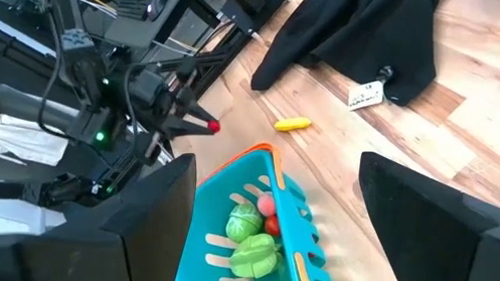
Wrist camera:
If the image were rotated by four quarter turns, would the black cloth near (359, 25) sit on the right or left? -> right
In photo terms, if a rope tied to the black cloth near (359, 25) is pulled rightwards, does the black cloth near (359, 25) move away from the centre or toward the centre? -> away from the centre
